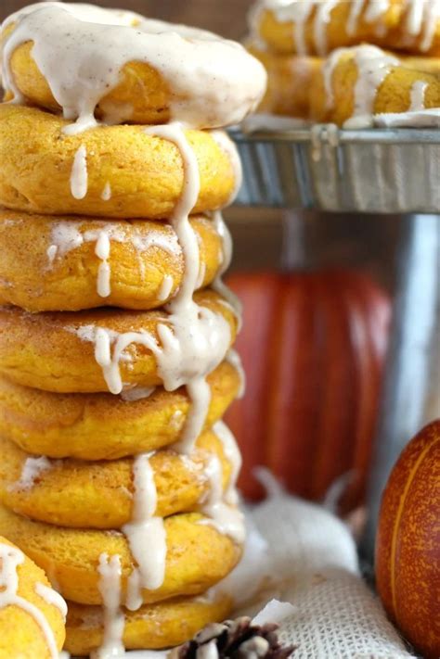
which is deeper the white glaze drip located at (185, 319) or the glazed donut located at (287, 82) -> The glazed donut
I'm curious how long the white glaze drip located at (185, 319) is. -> 4.0 in
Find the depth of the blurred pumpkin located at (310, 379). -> 24.8 in
